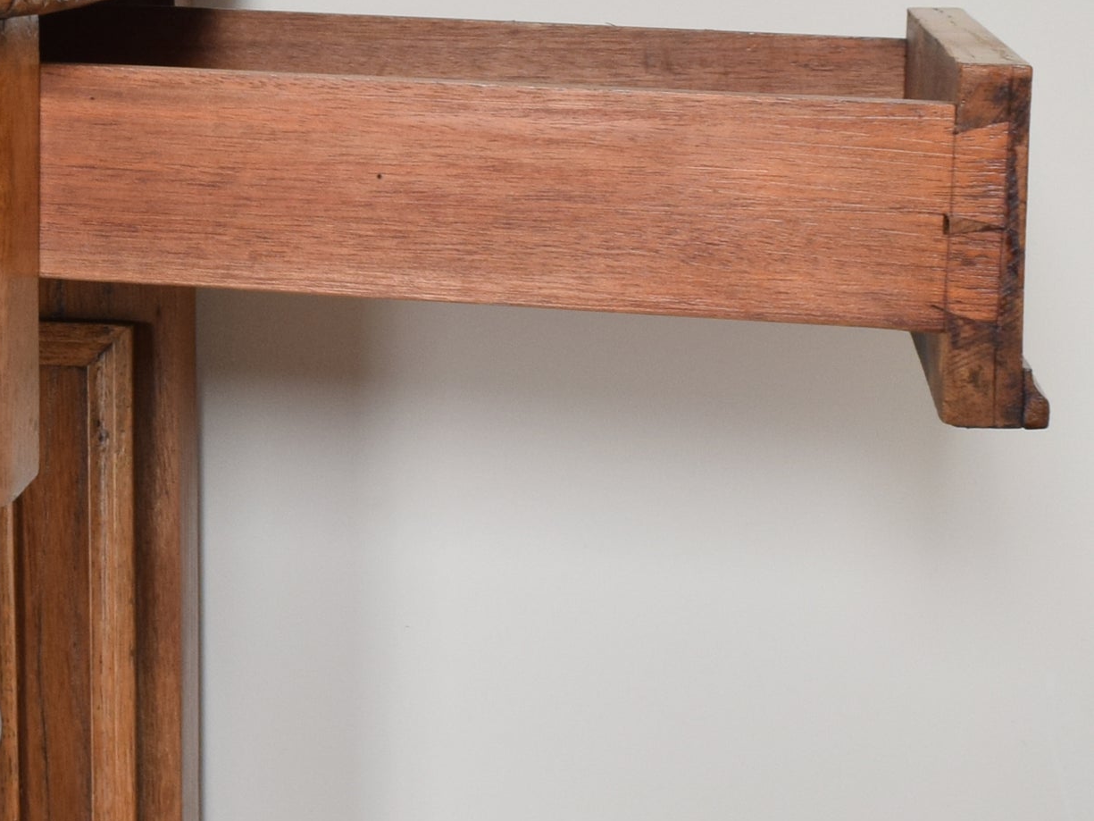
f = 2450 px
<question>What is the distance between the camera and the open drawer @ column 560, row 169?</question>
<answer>83.6 cm.</answer>
